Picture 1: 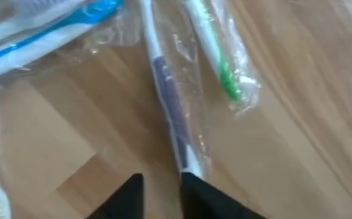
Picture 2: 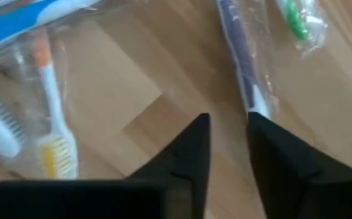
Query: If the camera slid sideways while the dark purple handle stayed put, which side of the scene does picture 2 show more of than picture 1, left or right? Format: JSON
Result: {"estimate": "left"}
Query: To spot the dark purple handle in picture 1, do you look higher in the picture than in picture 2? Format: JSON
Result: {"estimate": "no"}
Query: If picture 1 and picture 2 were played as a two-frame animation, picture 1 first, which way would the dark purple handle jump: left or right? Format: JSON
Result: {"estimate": "right"}
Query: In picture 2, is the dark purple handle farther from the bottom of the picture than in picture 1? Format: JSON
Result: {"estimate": "yes"}
